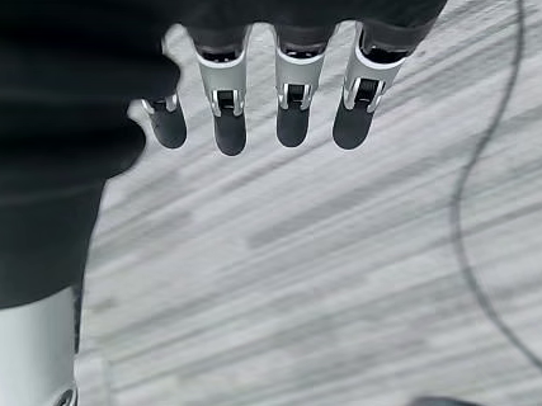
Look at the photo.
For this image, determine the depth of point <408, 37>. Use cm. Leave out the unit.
11.2
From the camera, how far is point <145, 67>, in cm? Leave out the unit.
6.1
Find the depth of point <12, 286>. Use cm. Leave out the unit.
5.5
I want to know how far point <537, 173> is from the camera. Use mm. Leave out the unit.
580
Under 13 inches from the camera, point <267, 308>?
no
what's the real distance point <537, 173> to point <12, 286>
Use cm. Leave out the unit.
64.9
